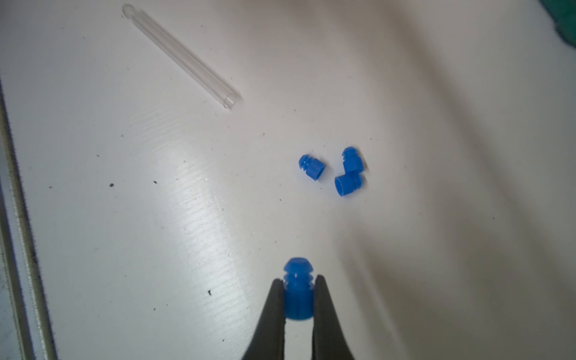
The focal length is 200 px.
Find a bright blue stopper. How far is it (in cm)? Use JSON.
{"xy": [298, 286], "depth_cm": 8.5}
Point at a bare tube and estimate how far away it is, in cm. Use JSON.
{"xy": [163, 39], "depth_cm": 19.7}
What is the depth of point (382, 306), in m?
0.159
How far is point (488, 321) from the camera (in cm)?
15.6
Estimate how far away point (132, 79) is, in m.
0.192
